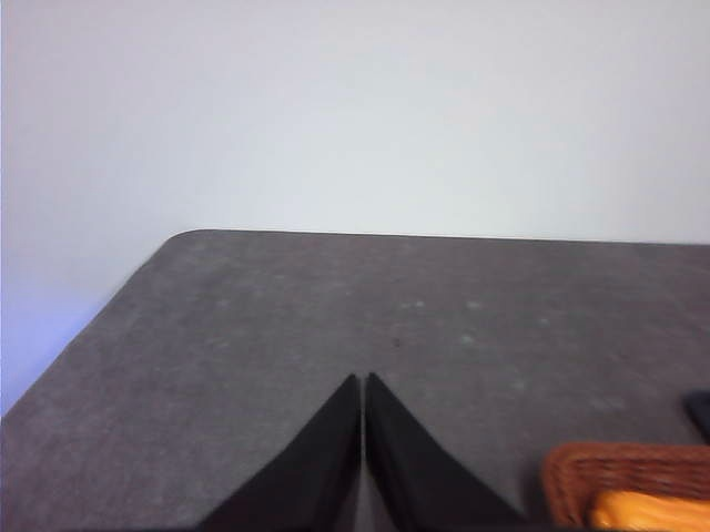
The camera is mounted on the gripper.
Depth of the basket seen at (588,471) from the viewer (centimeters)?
34.5 cm
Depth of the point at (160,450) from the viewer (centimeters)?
41.9 cm
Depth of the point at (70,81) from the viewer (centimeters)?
70.9 cm
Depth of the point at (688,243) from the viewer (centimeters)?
81.2 cm
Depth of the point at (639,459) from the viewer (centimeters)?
34.6 cm
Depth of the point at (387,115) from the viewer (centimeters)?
72.8 cm
